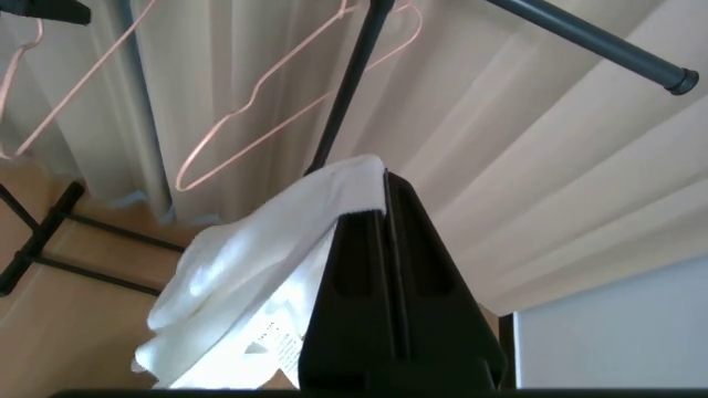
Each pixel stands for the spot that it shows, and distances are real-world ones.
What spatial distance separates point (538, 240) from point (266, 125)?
2.631ft

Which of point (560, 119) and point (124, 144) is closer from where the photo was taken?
point (560, 119)

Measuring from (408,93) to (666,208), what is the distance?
63.7 cm

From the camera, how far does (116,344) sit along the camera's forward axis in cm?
108.5

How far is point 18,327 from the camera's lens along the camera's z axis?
3.380ft

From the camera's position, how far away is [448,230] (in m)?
1.043

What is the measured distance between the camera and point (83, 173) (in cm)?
110.7

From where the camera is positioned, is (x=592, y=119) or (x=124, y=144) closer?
(x=592, y=119)

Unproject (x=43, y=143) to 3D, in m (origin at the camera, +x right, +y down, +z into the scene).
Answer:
(-0.964, -0.179, 1.101)

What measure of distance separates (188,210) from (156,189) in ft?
0.440

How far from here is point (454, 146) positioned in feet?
2.564

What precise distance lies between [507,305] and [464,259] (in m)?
0.411

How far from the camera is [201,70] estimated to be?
0.756m

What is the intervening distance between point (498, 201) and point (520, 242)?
0.743ft

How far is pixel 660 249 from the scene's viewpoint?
2.986 ft

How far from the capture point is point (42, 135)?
41.80 inches

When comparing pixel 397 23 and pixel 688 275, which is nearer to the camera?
pixel 397 23

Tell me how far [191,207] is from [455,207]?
2.832 feet

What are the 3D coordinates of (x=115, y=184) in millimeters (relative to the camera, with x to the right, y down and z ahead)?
(-811, -56, 1213)

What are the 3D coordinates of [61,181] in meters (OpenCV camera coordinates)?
(-1.043, -0.067, 1.265)

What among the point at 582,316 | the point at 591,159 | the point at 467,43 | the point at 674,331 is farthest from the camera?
the point at 582,316

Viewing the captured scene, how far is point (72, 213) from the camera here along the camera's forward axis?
1.208 metres

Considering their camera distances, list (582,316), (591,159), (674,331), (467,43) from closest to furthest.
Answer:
(467,43) < (591,159) < (674,331) < (582,316)
